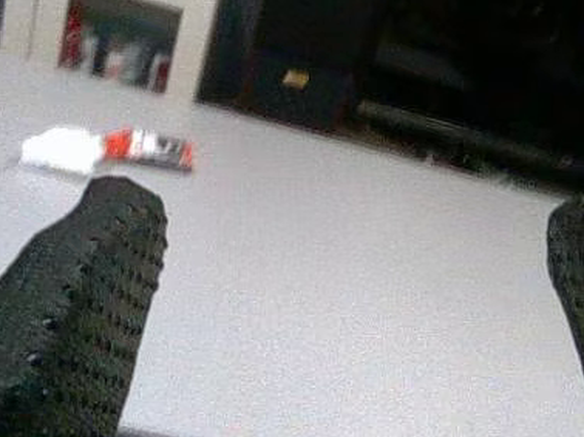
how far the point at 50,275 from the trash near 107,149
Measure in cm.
58.2 centimetres

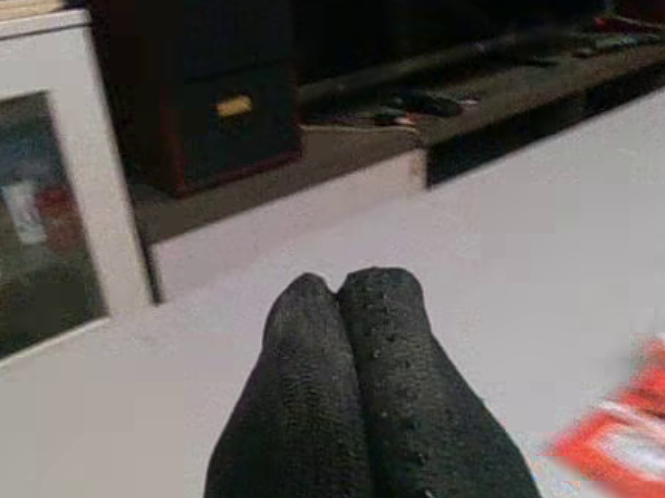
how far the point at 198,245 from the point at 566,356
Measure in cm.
65.3 centimetres

